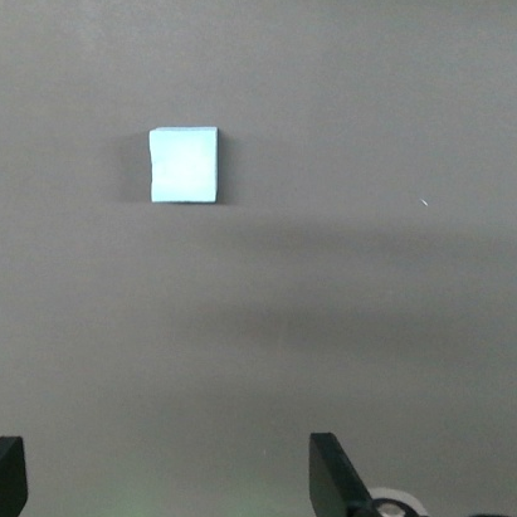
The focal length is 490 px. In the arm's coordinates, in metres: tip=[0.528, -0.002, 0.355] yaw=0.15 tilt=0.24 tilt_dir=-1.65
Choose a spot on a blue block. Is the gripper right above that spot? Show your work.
Blue block: pixel (184, 151)
Where the gripper would land: (208, 231)
Error right in the picture: about -0.018 m
Error up in the picture: about 0.083 m
Picture right, in the arm's axes = (cos(yaw), sin(yaw)) = (cos(0.15), sin(0.15)) = (0.989, 0.149)
Picture up, in the arm's axes = (-sin(yaw), cos(yaw)) = (-0.149, 0.989)
Move = error right * picture right + error up * picture up = -0.018 * (0.989, 0.149) + 0.083 * (-0.149, 0.989) = (-0.030, 0.079) m
Goal = tip + move = (0.528, -0.002) + (-0.030, 0.079) = (0.498, 0.077) m
Length of the move = sqrt((-0.030)^2 + 0.079^2) = 0.085 m
Lined up (within 0.02 m)? 0.085 >= 0.02, so no
